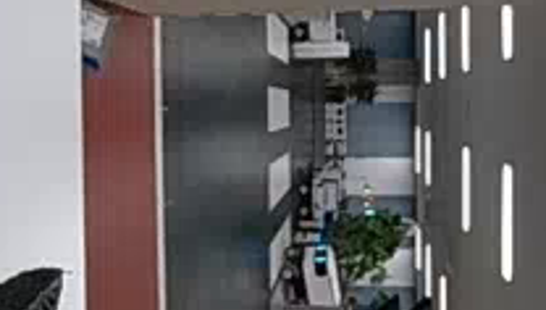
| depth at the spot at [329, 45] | 9.0 meters |
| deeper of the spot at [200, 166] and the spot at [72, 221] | the spot at [200, 166] |
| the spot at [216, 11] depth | 2.7 meters |
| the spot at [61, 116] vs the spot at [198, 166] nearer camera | the spot at [61, 116] |
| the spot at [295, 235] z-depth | 8.9 meters |
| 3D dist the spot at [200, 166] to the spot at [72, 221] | 3.5 meters |
